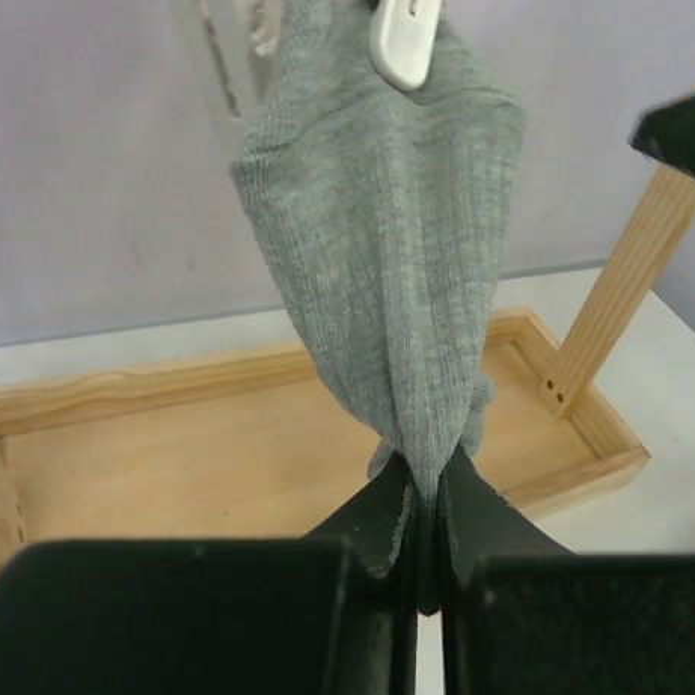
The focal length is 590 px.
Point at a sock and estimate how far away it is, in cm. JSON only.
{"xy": [388, 255], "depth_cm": 11.2}
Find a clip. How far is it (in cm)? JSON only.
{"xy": [407, 38], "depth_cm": 11.7}
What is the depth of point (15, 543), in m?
0.403
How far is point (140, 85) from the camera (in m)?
0.478
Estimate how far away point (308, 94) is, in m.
0.110
